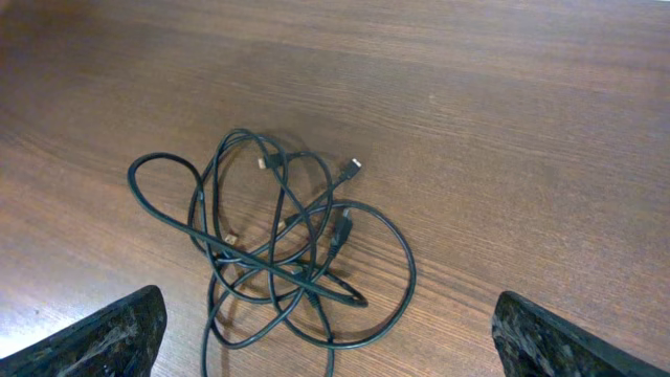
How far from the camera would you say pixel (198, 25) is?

Pixel (198, 25) sits about 56.2 centimeters away.

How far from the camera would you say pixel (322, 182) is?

Pixel (322, 182) sits about 39.7 centimeters away.

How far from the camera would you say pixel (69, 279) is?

Pixel (69, 279) sits about 41.4 centimeters away.

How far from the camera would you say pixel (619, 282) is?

Pixel (619, 282) sits about 29.8 centimeters away.

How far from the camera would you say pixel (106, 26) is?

Pixel (106, 26) sits about 61.6 centimeters away.

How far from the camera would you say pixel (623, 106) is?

Pixel (623, 106) sits about 36.2 centimeters away.

